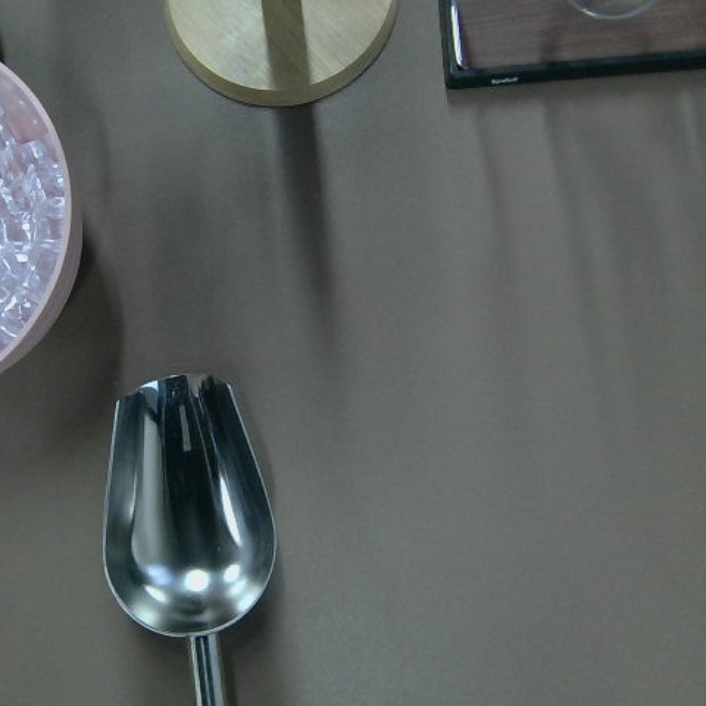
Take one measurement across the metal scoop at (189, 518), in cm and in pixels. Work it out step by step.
True span ≈ 15.0 cm
Edge pixels: (189, 375), (189, 640)
Apparent span = 640 - 375 = 265 px
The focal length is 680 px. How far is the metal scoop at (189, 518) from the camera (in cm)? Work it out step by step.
Distance = focal length × true span / apparent span = 680 × 15.0 / 265 = 38.5 cm
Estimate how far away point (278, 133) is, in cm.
43.2
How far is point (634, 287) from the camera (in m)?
0.40
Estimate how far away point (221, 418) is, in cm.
40.3
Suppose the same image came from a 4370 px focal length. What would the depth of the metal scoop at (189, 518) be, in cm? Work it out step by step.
Distance = focal length × true span / apparent span = 4370 × 15.0 / 265 = 247.4 cm
